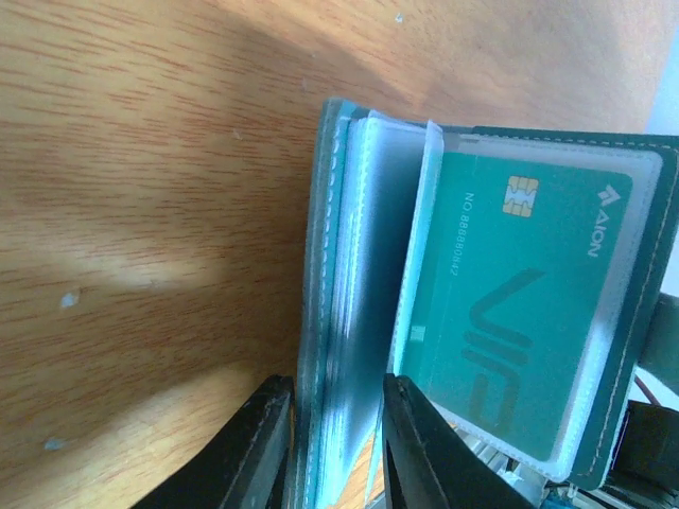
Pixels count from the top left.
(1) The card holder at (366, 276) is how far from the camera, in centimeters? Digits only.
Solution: 9.6
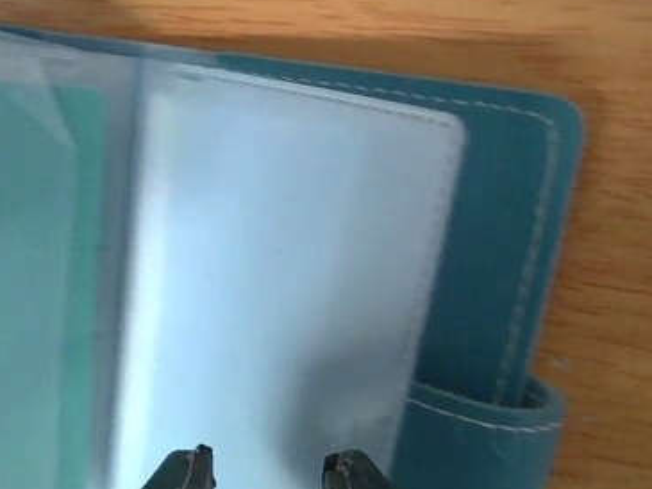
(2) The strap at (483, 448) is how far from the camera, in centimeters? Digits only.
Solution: 9.7
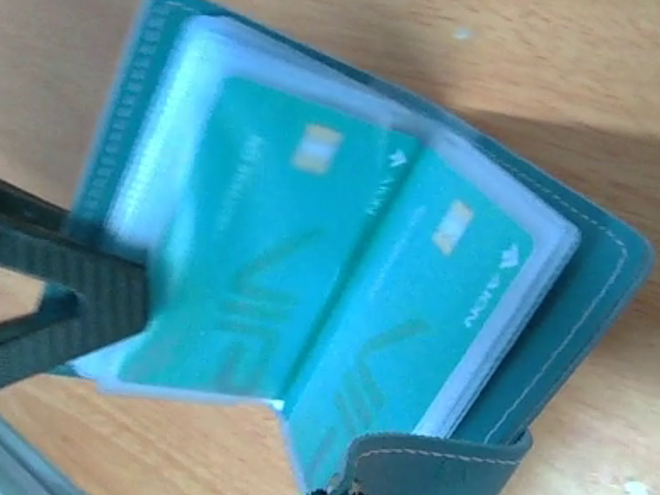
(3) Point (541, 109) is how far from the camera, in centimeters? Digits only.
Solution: 16.1
